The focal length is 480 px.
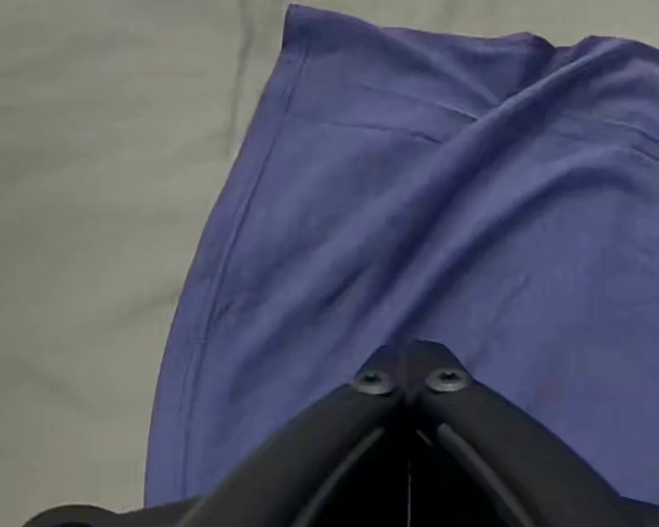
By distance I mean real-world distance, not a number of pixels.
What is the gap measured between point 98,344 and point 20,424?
0.192 ft

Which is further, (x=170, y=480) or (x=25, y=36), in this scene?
(x=25, y=36)

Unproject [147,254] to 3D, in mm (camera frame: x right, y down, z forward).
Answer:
(-89, -1, 232)

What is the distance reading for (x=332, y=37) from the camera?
278 millimetres

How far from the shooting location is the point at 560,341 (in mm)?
205

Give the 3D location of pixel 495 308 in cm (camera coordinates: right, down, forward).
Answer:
(7.4, 2.3, 21.3)

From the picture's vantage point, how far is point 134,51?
0.286 m

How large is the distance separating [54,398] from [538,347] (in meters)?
0.220

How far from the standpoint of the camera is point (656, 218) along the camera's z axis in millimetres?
226

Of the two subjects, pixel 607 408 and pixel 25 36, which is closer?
pixel 607 408

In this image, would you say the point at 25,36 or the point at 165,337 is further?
the point at 25,36

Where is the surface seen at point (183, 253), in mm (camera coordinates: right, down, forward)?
(-71, -3, 232)

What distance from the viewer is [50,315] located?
220 mm

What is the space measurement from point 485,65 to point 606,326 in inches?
6.69

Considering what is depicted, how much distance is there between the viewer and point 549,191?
9.09 inches

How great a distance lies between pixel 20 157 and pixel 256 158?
15.2cm

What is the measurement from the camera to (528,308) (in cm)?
21.1

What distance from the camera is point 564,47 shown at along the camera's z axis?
275 mm

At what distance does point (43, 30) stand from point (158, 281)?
23.3 centimetres

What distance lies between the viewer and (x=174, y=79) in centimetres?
27.5
